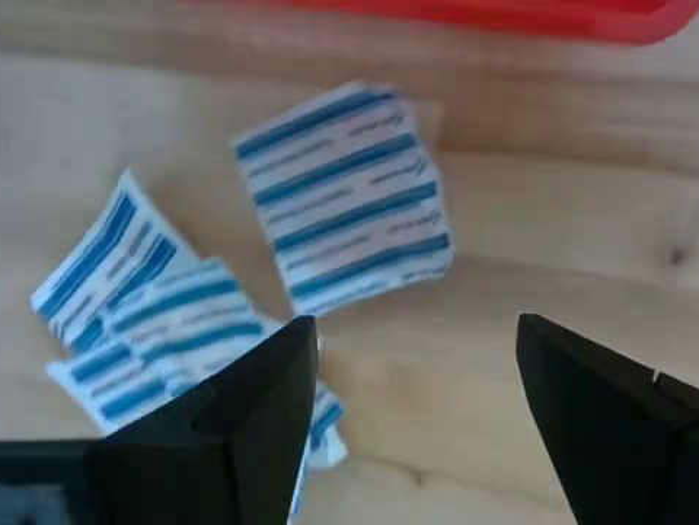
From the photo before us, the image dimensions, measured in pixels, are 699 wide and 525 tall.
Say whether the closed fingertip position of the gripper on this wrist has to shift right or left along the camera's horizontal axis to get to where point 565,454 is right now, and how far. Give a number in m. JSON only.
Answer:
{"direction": "right", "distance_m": 0.022}

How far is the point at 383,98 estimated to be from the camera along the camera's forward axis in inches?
5.42

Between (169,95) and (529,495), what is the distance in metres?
0.19

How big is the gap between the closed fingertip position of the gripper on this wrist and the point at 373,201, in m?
0.06

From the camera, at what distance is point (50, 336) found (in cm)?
20.7

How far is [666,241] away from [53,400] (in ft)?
0.82

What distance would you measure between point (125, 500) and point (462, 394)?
0.14 m

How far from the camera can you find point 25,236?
19.1 cm

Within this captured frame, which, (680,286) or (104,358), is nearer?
(680,286)

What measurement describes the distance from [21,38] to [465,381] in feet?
0.62

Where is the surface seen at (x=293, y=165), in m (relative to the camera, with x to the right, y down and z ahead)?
(-0.017, -0.031, 0.152)

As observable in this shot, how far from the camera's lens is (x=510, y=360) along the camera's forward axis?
15.5 cm

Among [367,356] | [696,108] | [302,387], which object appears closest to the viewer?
[302,387]

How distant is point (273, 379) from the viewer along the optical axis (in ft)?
0.25

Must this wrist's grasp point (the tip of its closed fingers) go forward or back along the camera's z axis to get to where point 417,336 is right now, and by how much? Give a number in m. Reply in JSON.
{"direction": "forward", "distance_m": 0.052}

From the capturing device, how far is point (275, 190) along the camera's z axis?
15.6 centimetres

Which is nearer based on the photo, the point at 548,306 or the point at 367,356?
the point at 548,306

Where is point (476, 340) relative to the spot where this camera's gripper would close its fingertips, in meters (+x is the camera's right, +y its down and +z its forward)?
(0.024, 0.007, 0.047)

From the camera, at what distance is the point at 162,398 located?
0.19 metres

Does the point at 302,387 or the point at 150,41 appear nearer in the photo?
the point at 302,387

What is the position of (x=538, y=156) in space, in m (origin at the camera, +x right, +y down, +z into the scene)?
(0.054, -0.030, 0.132)

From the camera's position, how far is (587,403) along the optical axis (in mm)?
77

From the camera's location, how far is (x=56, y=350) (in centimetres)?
20.8

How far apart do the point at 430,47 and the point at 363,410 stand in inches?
4.92

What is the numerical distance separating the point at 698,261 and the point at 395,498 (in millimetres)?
138

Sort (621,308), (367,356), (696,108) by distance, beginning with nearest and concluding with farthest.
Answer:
(696,108), (621,308), (367,356)

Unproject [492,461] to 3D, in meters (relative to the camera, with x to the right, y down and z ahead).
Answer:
(0.053, 0.073, 0.170)
